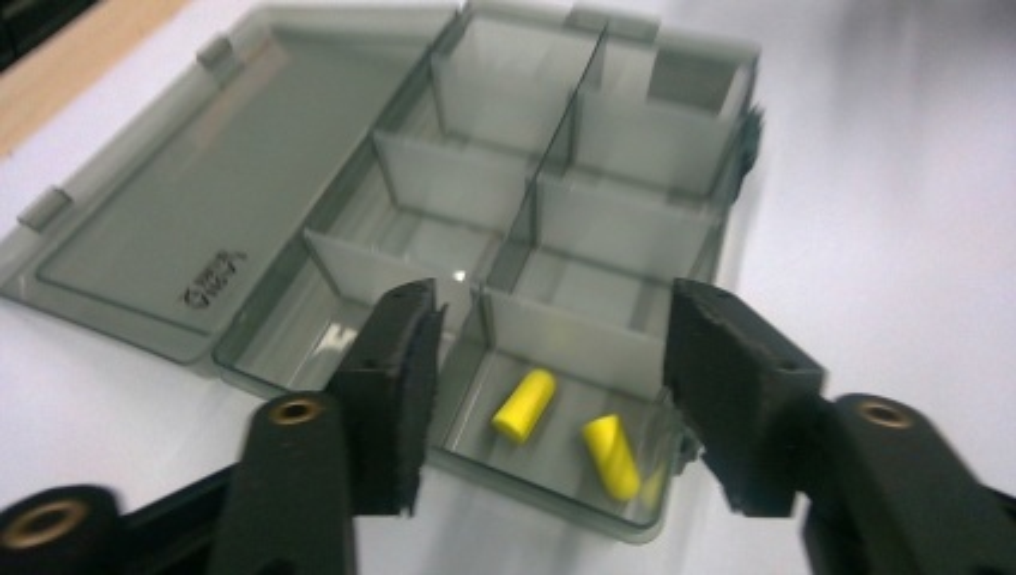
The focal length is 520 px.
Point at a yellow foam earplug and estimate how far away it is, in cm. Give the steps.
Pixel: (516, 418)
Endpoints: (504, 435), (550, 373)
Apparent size = √((550 - 504)² + (435 - 373)²) = 77 px
Real size ≈ 2.6 cm
Distance from the camera = focal length × real size / apparent size = 520 × 2.6 / 77 = 17.6 cm
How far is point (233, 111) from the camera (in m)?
0.26
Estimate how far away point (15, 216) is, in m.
0.24
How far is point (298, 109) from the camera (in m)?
0.26
